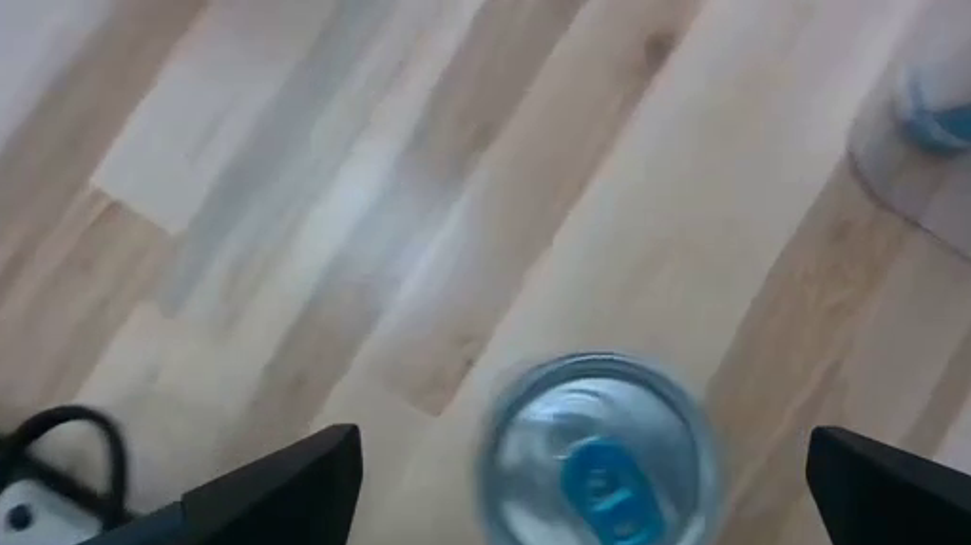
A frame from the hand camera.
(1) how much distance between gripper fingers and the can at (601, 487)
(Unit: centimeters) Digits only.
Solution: 1.9
